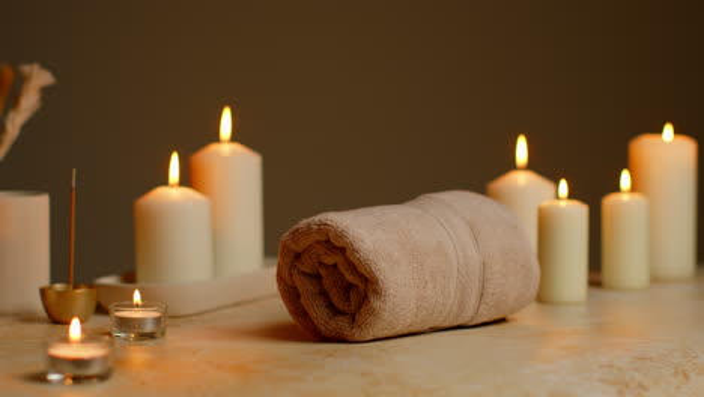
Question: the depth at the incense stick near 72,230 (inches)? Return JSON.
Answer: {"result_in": 63.6}

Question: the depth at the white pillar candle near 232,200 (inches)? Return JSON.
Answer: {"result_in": 69.4}

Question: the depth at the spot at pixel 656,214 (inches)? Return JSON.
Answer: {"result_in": 76.3}

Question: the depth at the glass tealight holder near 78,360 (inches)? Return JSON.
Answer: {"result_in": 53.4}

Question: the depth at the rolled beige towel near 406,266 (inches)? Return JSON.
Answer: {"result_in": 59.4}

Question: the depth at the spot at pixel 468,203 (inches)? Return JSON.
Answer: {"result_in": 63.9}

